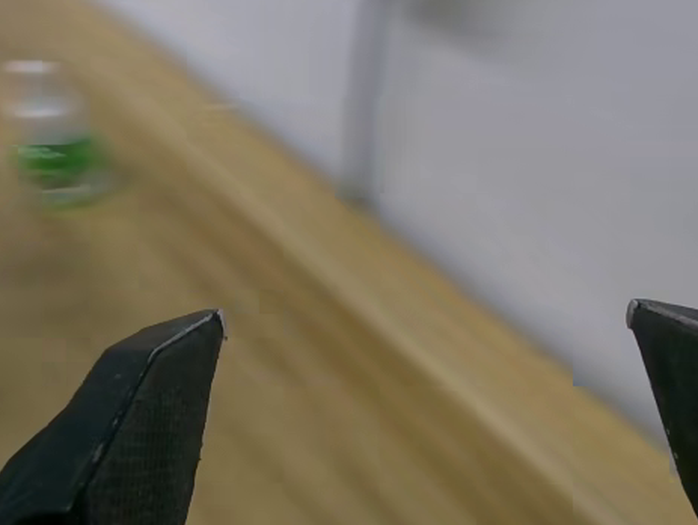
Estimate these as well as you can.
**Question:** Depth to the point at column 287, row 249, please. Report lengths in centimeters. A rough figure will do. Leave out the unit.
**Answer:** 33

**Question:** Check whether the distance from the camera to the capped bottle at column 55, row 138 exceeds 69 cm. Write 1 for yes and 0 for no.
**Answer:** 0

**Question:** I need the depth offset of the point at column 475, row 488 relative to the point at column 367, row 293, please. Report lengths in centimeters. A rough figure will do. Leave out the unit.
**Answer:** -7

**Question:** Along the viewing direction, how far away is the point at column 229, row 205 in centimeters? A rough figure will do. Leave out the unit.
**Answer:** 35

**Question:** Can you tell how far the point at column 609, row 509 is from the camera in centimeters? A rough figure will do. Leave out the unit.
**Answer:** 24

